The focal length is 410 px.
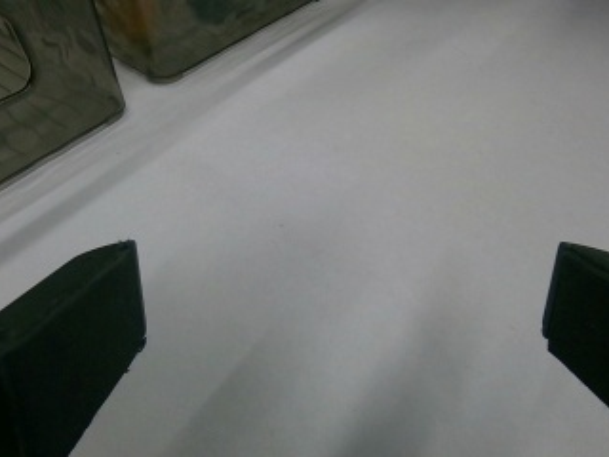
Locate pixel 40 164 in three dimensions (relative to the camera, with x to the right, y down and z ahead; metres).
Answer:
(-0.110, -0.027, 0.171)

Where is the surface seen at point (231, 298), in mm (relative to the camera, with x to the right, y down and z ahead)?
(-25, 24, 142)

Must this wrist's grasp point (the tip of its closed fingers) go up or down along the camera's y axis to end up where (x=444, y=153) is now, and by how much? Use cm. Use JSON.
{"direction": "up", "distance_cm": 4.3}

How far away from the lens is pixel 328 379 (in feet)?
0.417

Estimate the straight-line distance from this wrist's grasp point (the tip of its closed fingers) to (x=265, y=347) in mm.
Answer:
42

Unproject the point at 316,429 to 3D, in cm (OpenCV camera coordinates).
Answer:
(0.4, 5.8, 11.8)

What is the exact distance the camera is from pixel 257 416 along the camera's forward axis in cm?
11.9

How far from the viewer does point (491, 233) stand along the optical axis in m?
0.167

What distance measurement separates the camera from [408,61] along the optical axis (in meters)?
0.243

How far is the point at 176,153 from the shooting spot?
0.182 metres

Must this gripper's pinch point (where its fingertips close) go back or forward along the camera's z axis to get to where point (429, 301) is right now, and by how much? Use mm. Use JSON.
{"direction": "forward", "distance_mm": 33}

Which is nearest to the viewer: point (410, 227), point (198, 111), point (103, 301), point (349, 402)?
point (103, 301)

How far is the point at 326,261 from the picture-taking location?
15.4 centimetres

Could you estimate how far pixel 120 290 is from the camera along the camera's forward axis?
75mm

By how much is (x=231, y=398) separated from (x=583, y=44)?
311mm

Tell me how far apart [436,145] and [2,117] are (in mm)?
180

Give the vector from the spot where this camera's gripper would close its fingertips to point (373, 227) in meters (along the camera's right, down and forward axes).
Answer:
(0.018, -0.008, 0.051)

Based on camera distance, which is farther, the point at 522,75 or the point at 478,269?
the point at 522,75

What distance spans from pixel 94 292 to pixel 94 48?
137 mm

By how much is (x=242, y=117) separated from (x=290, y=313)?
10.6 centimetres

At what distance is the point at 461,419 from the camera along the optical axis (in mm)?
122

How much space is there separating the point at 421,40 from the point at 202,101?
147 millimetres

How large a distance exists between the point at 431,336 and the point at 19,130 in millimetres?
169

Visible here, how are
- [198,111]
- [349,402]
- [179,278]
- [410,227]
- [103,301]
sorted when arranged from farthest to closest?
[198,111] → [410,227] → [179,278] → [349,402] → [103,301]

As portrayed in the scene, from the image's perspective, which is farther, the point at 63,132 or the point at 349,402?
the point at 63,132

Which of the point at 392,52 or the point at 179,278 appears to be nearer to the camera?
the point at 179,278

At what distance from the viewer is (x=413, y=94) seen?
0.223m
